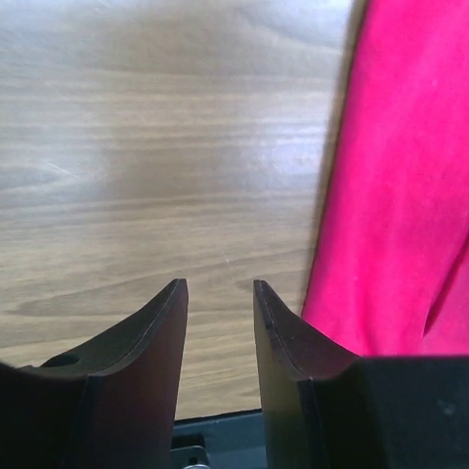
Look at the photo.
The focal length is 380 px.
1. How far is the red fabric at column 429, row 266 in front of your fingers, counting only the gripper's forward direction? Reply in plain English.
The approach depth from the fingertips to the red fabric at column 429, row 266 is about 58 millimeters.
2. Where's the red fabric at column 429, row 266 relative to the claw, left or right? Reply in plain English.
The red fabric at column 429, row 266 is positioned to the gripper's right.
